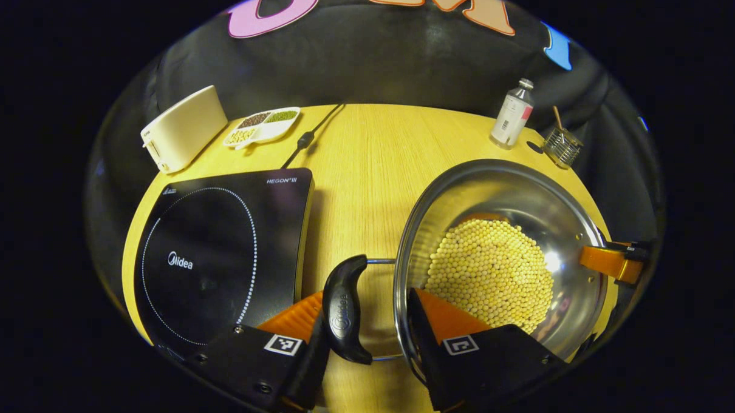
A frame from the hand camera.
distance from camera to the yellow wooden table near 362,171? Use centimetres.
About 26.0 centimetres from the camera.

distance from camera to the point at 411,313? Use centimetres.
About 10.5 centimetres from the camera.

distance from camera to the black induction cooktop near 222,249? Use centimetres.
About 13.6 centimetres from the camera.

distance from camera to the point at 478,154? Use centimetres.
About 29.2 centimetres from the camera.

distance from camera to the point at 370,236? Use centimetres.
About 20.1 centimetres from the camera.

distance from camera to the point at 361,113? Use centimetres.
About 36.7 centimetres from the camera.

